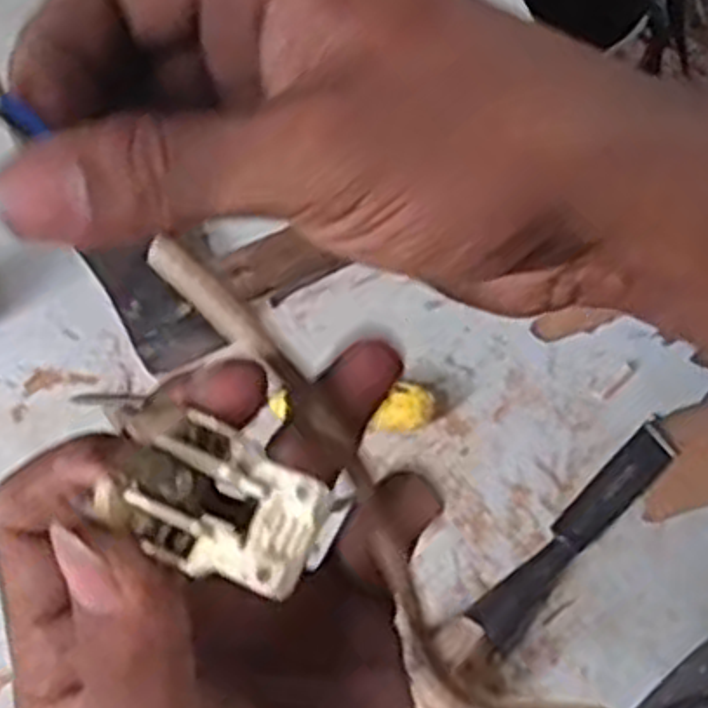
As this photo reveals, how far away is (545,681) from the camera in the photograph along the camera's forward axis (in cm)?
61.6

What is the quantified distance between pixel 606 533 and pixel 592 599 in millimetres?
37

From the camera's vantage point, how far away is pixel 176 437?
219 millimetres

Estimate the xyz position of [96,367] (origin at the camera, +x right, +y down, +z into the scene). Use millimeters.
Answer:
(-156, 6, 693)

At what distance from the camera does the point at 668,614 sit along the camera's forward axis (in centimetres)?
61.9

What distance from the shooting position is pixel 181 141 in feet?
0.694

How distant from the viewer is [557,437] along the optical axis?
2.152 feet

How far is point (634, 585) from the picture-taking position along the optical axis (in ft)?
2.050

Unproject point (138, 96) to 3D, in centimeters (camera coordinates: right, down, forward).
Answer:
(-4.9, -5.9, 25.0)

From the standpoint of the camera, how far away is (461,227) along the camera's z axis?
0.212 metres

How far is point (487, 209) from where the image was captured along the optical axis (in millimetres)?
212

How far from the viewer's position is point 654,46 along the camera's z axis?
1173mm

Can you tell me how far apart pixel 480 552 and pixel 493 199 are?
1.489 feet

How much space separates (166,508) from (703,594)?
0.475 metres

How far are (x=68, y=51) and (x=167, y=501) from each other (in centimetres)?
9.7

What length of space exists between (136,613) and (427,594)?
1.424ft

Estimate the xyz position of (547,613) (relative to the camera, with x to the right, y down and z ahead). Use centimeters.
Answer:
(10.9, 14.2, 62.7)
